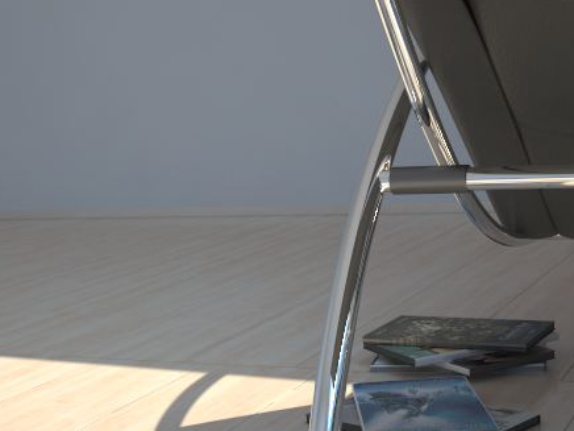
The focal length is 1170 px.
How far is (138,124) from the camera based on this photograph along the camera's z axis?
499 centimetres

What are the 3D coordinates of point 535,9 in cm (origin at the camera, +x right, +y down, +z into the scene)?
(27, -22, 127)

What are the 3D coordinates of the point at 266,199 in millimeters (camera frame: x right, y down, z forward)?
(-84, -65, 4780)

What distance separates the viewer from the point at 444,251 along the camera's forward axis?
353 centimetres

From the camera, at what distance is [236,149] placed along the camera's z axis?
4808mm

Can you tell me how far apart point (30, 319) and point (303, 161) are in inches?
78.6

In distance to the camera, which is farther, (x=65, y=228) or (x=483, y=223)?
(x=65, y=228)

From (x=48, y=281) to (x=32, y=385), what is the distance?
127 centimetres

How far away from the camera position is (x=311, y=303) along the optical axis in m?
2.84

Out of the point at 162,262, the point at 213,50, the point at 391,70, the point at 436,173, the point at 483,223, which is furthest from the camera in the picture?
the point at 213,50

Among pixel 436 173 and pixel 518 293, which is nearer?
pixel 436 173

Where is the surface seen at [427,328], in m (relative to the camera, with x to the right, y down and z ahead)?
(0.26, 0.21, 2.21)

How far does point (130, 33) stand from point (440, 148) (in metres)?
3.76

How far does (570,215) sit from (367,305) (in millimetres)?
1192

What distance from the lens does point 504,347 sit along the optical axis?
2.05 metres

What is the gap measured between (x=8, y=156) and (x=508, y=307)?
323 cm

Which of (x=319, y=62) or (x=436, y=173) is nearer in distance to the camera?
(x=436, y=173)

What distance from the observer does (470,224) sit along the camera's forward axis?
13.4ft

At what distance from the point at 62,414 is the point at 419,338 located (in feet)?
2.14

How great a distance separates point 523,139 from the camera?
152 centimetres

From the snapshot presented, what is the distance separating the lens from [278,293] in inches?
119

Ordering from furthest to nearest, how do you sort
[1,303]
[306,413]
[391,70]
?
1. [391,70]
2. [1,303]
3. [306,413]

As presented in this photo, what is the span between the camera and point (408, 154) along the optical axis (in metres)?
4.50
